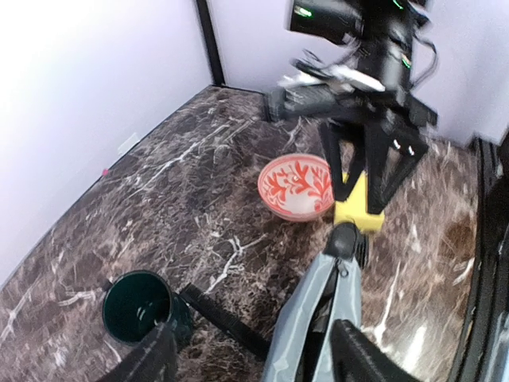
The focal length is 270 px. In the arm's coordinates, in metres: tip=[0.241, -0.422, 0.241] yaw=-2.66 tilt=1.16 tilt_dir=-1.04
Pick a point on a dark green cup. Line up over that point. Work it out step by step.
Dark green cup: at (140, 302)
Spot straight below the gripper: (275, 369)
Gap right in the picture: about -0.172 m
Gap up in the picture: about 0.087 m
Picture right, in the arm's axes = (cos(yaw), sin(yaw)) = (cos(-2.66), sin(-2.66)) = (-0.886, -0.463)
Picture up, in the arm's axes = (-sin(yaw), cos(yaw)) = (0.463, -0.886)
Move = gap right * picture right + gap up * picture up = -0.172 * (-0.886, -0.463) + 0.087 * (0.463, -0.886) = (0.193, 0.003) m
Goal = tip + move = (0.241, -0.422) + (0.193, 0.003) = (0.434, -0.419) m
Length of the move = sqrt(0.193^2 + 0.003^2) = 0.193 m
Lined up already (within 0.02 m)? 0.193 >= 0.02, so no
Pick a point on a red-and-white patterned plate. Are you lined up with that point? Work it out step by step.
Red-and-white patterned plate: at (294, 182)
Spot straight below the gripper: (275, 369)
Gap right in the picture: about 0.042 m
Gap up in the picture: about 0.274 m
Picture right, in the arm's axes = (cos(yaw), sin(yaw)) = (cos(-2.66), sin(-2.66)) = (-0.886, -0.463)
Picture up, in the arm's axes = (-sin(yaw), cos(yaw)) = (0.463, -0.886)
Move = gap right * picture right + gap up * picture up = 0.042 * (-0.886, -0.463) + 0.274 * (0.463, -0.886) = (0.090, -0.262) m
Goal = tip + move = (0.241, -0.422) + (0.090, -0.262) = (0.331, -0.684) m
Length of the move = sqrt(0.090^2 + (-0.262)^2) = 0.277 m
Lined up (within 0.02 m)? 0.277 >= 0.02, so no
